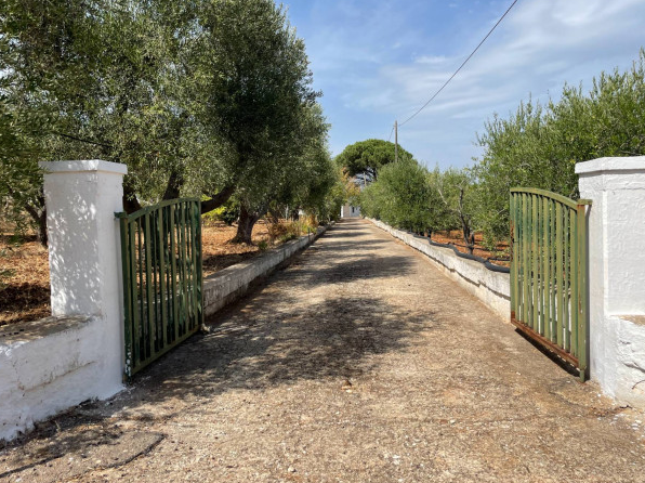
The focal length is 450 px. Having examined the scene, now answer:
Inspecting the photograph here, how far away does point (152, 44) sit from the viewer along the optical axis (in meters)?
7.45

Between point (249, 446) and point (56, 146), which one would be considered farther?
point (56, 146)

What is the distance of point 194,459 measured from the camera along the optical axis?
287cm

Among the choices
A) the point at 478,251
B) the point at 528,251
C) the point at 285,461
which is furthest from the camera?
the point at 478,251

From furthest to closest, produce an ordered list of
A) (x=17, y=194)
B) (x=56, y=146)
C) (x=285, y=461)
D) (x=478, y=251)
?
1. (x=478, y=251)
2. (x=56, y=146)
3. (x=17, y=194)
4. (x=285, y=461)

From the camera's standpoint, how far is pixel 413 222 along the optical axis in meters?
21.5

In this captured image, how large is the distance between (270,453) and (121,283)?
2.17 meters

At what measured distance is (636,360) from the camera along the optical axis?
3414 mm

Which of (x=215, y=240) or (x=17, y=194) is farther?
(x=215, y=240)

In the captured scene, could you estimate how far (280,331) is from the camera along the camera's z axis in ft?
19.6

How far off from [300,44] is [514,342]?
818 cm

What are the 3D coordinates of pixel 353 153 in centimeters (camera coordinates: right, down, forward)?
(483, -1386, 6997)

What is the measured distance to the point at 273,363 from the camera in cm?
472

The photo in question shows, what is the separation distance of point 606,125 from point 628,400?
13.0 feet

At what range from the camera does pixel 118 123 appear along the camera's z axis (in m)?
7.31

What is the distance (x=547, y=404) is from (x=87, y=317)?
12.7 ft

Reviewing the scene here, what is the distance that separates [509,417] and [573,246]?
171 centimetres

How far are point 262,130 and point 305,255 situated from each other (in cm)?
880

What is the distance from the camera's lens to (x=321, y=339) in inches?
220

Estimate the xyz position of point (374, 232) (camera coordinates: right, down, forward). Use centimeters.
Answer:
(379, -67, 3220)

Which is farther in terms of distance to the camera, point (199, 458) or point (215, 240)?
point (215, 240)

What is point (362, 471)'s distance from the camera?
107 inches

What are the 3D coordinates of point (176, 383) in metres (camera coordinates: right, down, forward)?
(-1.36, 1.33, 4.17)
